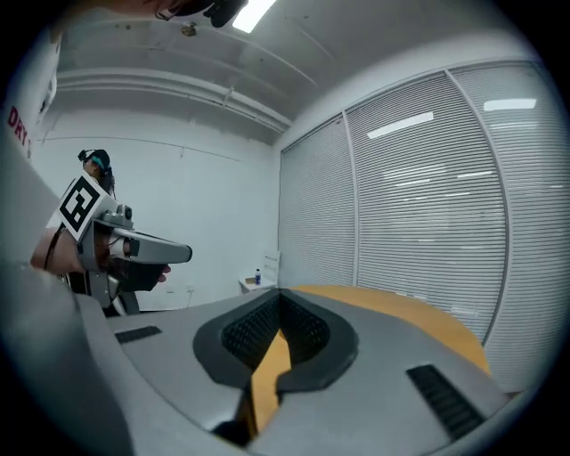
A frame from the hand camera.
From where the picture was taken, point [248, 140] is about 1.94 m away.
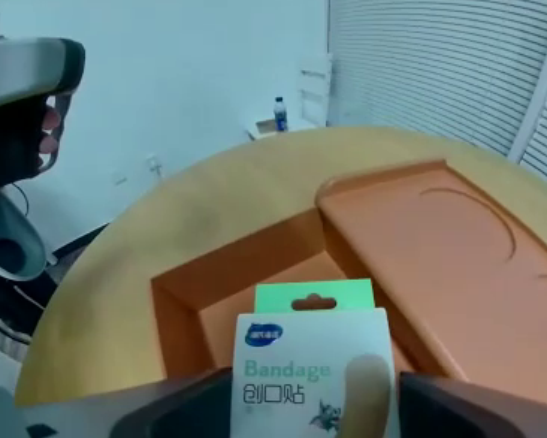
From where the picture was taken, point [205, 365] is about 0.14 m away.
